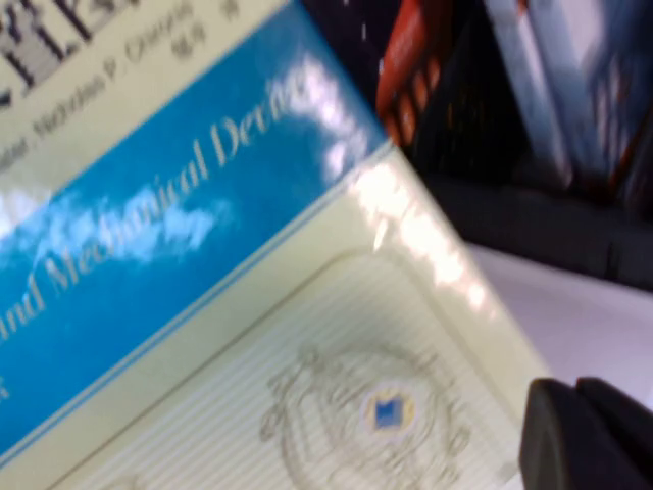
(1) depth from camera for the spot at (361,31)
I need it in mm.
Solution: Roughly 290 mm.
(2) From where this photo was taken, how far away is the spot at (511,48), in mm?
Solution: Roughly 259 mm.
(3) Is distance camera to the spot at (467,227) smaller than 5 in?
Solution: No.
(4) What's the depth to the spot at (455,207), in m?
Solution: Roughly 0.272 m.
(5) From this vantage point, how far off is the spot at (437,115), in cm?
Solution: Roughly 29.8 cm.
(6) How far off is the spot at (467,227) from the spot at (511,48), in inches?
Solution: Roughly 3.1 in.
